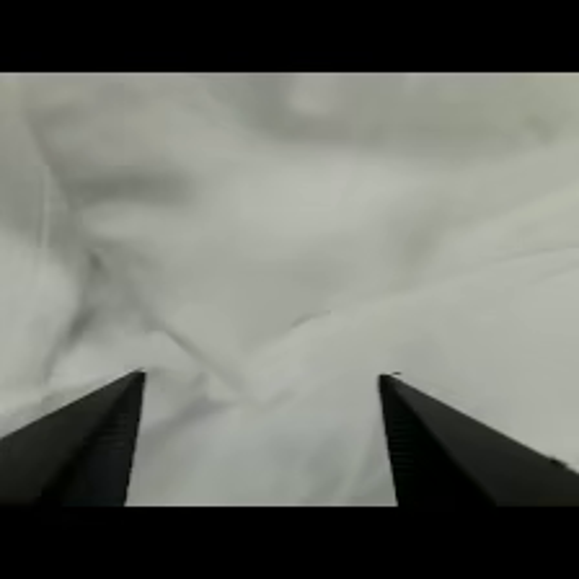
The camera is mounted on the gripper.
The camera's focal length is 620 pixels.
Need to know the nearer one: point 513,321 or point 42,228.
A. point 42,228 B. point 513,321
A

Need to know the nearer one: point 469,171 or point 221,195.
A. point 221,195 B. point 469,171
A

Need to know the nearer one: point 73,171 or point 376,288.
A. point 376,288 B. point 73,171
B

Where along the depth axis is point 184,187, counting from the camera?
A. 5 in B. 7 in
B

